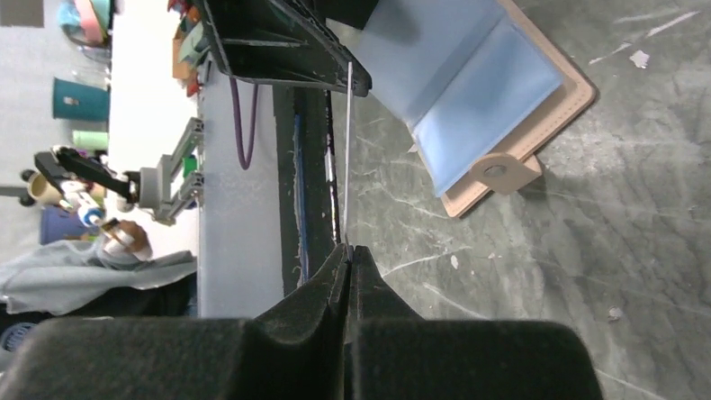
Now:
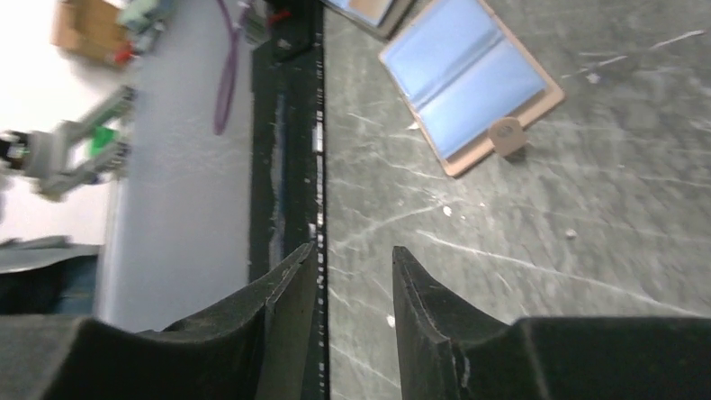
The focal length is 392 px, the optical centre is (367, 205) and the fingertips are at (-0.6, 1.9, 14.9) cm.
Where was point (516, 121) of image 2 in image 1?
[507, 157]
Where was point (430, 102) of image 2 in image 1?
[422, 120]
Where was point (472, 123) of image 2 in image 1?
[467, 148]
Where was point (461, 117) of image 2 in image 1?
[455, 139]
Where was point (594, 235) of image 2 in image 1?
[652, 320]
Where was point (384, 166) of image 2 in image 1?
[388, 199]
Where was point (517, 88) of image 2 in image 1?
[522, 92]
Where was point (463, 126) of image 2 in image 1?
[458, 154]
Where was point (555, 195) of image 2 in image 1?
[589, 251]
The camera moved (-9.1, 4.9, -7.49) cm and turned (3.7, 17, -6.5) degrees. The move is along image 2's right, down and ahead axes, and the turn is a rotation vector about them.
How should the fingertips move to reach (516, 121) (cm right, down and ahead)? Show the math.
In image 1: (507, 157)
Lens distortion: small
Corrected for the turn = (507, 157) rotated by (-3.7, -17, 6.5) degrees = (388, 193)
Shift in x = 388 - 516 = -128 px
Pixels from centre = 388 - 367 = 21 px
Depth = (focal length × move right - pixels from centre × move ahead) / shift = (392 × (-9.1) - 21 × (-7.49)) / (-128) = (-3567.2 - (-157.29)) / (-128) = -3409.91 / (-128) = 26.6 cm
Right of the camera = (x - centre x) × depth / focal length = (516 - 367) × 26.6 / 392 = 10.1 cm
Down from the camera = (y - centre y) × depth / focal length = (121 - 205) × 26.6 / 392 = -5.7 cm
From the fingertips = (right, down, depth) - fingertips = (10.1, -5.7, 26.6) - (-0.6, 1.9, 14.9) = (10.7, -7.6, 11.7) cm
Would closing now pinch that exact spot? no
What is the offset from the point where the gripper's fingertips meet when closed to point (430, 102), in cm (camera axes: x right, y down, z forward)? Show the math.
In image 1: (422, 120)
Lens distortion: small
Corrected for the turn = (422, 120) rotated by (-3.7, -17, 6.5) degrees = (313, 146)
Shift in x = 313 - 430 = -117 px
Pixels from centre = 313 - 367 = -54 px
Depth = (focal length × move right - pixels from centre × move ahead) / shift = (392 × (-9.1) - (-54) × (-7.49)) / (-117) = (-3567.2 - 404.46) / (-117) = -3971.66 / (-117) = 33.9 cm
Right of the camera = (x - centre x) × depth / focal length = (430 - 367) × 33.9 / 392 = 5.4 cm
Down from the camera = (y - centre y) × depth / focal length = (102 - 205) × 33.9 / 392 = -8.9 cm
From the fingertips = (right, down, depth) - fingertips = (5.4, -8.9, 33.9) - (-0.6, 1.9, 14.9) = (6.0, -10.8, 19.0) cm
Would closing now pinch that exact spot? no
